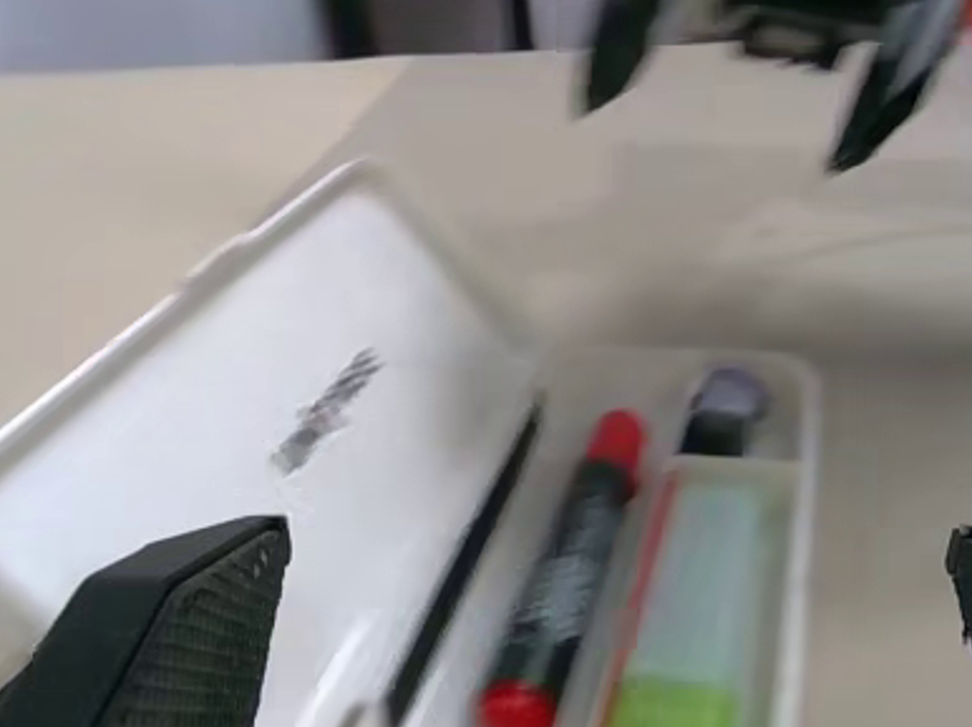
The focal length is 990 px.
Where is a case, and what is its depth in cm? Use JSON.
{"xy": [336, 376], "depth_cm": 25.4}
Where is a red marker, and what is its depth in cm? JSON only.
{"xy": [519, 703], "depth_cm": 21.8}
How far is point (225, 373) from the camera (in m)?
0.23
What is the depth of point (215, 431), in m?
0.22
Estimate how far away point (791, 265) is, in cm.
40.4
